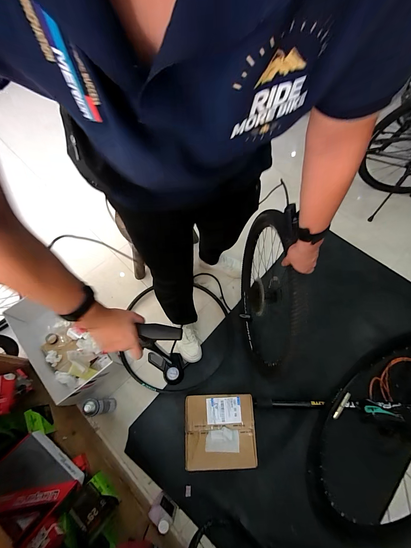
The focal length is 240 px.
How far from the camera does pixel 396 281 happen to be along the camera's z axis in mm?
1474

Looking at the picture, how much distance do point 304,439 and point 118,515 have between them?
759mm

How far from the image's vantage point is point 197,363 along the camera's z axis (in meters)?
1.178

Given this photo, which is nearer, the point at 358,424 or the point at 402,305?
the point at 358,424

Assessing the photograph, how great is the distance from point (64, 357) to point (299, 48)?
132.2cm

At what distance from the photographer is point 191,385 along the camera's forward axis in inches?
44.24

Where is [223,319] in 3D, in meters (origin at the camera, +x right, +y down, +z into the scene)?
(0.093, 0.258, 1.280)

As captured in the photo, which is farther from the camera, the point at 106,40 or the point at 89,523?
the point at 89,523

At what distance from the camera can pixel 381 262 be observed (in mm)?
1535

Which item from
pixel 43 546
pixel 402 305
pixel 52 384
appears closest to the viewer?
pixel 43 546

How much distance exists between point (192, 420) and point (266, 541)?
1.775 ft

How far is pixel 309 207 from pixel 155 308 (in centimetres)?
109.6

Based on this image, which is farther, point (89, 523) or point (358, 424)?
point (358, 424)

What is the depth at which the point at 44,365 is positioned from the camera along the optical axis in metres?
1.077

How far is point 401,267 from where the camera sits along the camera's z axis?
59.66 inches

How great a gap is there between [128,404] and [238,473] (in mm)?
574

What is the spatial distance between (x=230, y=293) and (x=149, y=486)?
95.1 centimetres

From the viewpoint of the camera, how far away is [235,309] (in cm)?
128.5

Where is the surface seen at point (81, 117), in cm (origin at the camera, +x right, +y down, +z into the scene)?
(-11.5, -14.1, 24.2)

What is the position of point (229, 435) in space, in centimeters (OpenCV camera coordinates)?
(10.0, 67.3, 93.5)

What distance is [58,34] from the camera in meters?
0.177

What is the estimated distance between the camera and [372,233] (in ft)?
5.282

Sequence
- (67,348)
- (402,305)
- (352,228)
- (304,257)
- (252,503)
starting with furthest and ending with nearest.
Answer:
1. (352,228)
2. (402,305)
3. (67,348)
4. (252,503)
5. (304,257)
